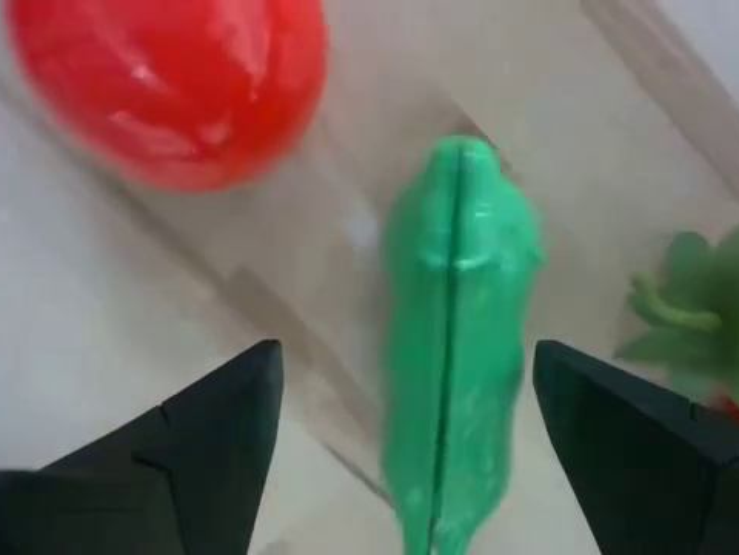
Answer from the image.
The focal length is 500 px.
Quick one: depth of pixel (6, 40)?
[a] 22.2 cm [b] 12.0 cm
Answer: [b]
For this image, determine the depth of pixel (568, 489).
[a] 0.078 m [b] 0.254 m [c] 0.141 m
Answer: [c]
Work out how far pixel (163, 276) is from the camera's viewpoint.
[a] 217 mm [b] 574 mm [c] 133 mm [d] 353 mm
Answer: [c]
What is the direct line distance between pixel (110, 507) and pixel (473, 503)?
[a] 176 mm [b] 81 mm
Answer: [b]
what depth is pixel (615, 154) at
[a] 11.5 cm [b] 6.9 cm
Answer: [a]
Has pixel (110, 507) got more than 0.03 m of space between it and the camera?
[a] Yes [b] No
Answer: [a]
